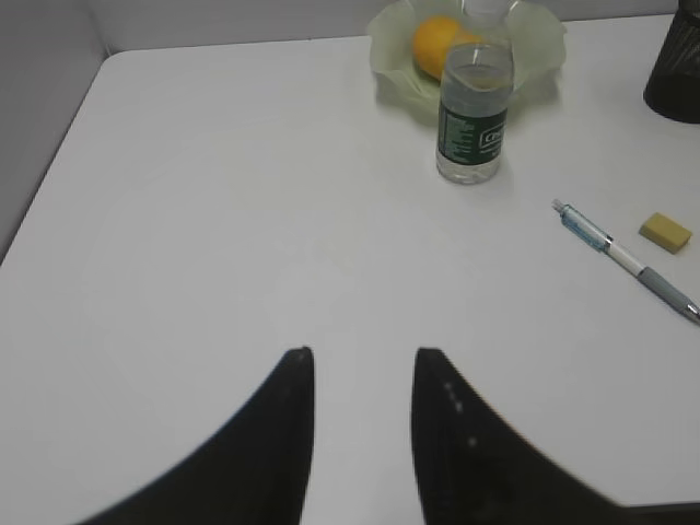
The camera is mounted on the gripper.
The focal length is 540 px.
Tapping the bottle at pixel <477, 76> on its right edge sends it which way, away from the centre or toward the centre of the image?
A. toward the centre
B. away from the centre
A. toward the centre
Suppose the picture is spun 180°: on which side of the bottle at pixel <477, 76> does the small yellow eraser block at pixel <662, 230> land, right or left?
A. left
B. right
A. left
